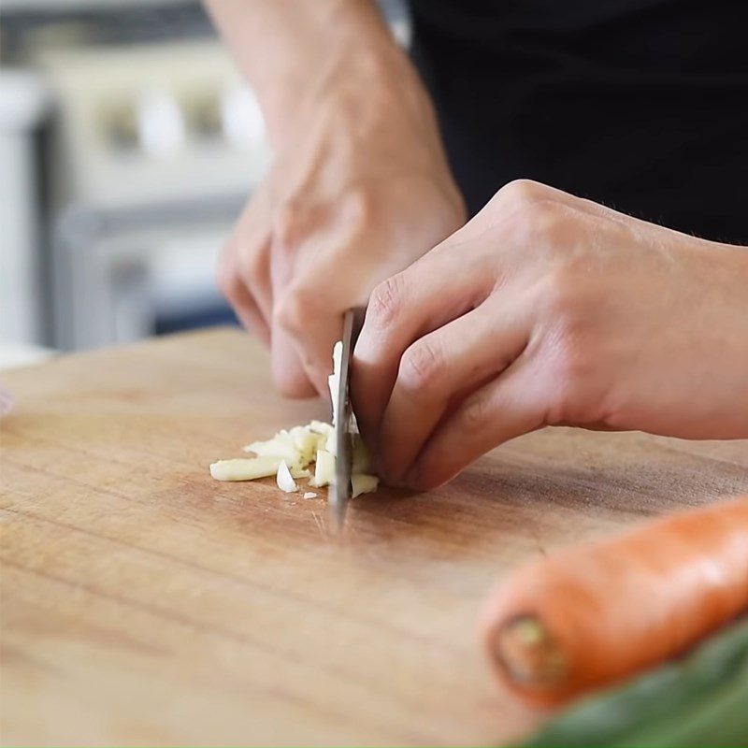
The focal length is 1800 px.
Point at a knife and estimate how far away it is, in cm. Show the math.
Pixel: (344, 424)
Opposite edges: (337, 531), (352, 309)
Size in the image = √((352 − 337)² + (531 − 309)²) = 223 px
Physical size ≈ 9.0 cm
Depth = focal length × physical size / size in the image = 1800 × 9.0 / 223 = 72.6 cm
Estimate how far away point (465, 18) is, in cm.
107.7
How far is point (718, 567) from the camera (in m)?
0.602
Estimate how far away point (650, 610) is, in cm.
57.8
